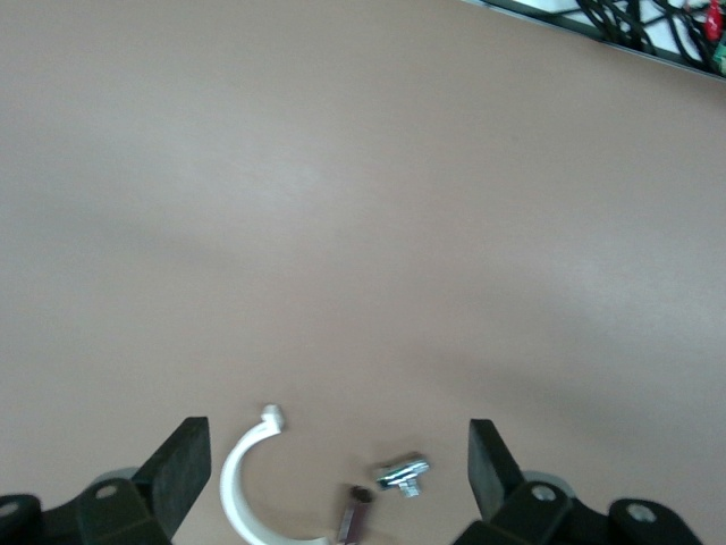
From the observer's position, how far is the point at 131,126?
1.638ft

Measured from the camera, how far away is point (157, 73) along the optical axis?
49.1 cm

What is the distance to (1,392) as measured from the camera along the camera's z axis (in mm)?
545

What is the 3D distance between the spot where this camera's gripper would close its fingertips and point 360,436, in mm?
368

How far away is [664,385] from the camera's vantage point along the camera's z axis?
477mm

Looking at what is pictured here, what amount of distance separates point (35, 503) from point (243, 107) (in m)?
0.457

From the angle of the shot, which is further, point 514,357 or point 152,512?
point 514,357

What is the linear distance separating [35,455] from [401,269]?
0.515 m

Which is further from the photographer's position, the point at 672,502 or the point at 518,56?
the point at 672,502

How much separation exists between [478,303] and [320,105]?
27.8 cm

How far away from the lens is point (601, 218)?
18.34 inches

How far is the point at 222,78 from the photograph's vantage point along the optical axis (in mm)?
485

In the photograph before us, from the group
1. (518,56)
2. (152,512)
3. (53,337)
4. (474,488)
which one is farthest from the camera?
(53,337)

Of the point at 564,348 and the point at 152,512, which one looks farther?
the point at 564,348

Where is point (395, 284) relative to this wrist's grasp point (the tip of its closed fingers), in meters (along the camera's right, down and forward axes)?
(0.042, -0.054, 0.327)

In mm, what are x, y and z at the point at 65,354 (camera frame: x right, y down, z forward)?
(-369, 95, 533)

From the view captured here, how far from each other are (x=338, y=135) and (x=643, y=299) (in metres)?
0.375

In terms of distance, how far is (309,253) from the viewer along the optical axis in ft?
1.627

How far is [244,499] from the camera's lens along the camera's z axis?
20.93 inches

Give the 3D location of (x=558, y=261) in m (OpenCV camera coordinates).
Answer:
(0.208, -0.017, 0.474)

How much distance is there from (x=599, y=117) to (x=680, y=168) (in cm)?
9.9

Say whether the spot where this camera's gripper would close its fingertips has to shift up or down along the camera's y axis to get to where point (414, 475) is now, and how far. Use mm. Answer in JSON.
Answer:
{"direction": "down", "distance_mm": 159}

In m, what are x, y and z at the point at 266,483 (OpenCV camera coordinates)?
(-0.121, 0.248, 0.527)

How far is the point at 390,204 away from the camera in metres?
0.483

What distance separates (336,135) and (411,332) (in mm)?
232

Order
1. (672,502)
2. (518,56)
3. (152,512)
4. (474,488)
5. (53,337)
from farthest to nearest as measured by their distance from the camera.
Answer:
(53,337)
(672,502)
(518,56)
(474,488)
(152,512)

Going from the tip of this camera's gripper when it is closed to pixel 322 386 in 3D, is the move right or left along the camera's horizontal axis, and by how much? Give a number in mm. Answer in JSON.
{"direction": "left", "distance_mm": 40}
